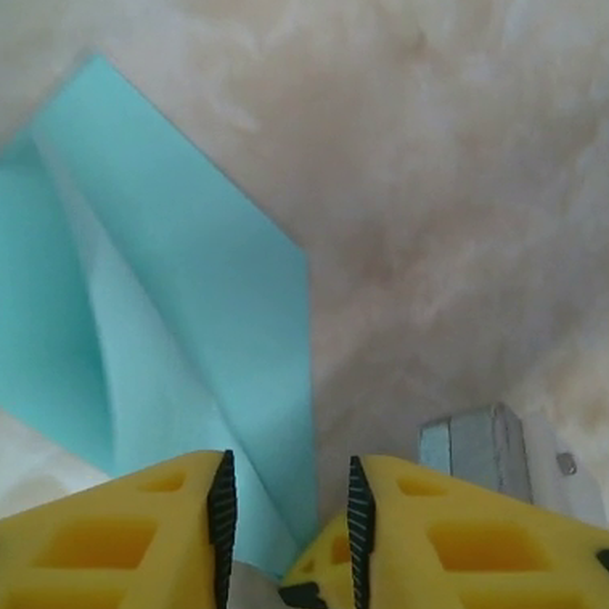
The gripper's remaining advance to be level with the teal paper sheet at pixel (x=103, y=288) is 97 millimetres.
Lining my fingers up with the teal paper sheet takes a sideways move of 57 millimetres to the left.
